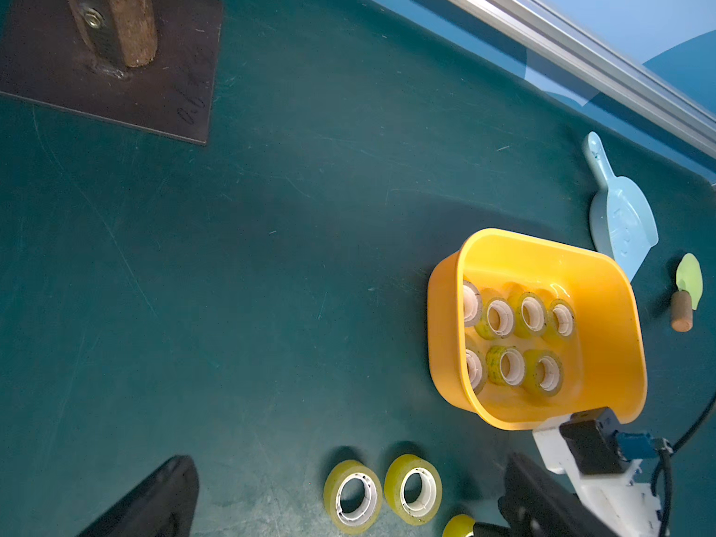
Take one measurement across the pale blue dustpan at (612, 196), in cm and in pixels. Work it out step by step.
Actual size: about 19.7 cm
Endpoints: (591, 132), (637, 270)
Apparent size = sqrt((637 - 591)^2 + (270 - 132)^2) = 145 px
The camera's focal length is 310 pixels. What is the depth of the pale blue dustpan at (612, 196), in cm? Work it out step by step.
Depth = focal length * actual size / apparent size = 310 * 19.7 / 145 = 42.1 cm
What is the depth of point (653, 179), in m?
0.527
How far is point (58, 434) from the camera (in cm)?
20.1
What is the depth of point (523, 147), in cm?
42.0
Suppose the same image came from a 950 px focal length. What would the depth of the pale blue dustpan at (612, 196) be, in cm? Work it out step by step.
Depth = focal length * actual size / apparent size = 950 * 19.7 / 145 = 129.1 cm
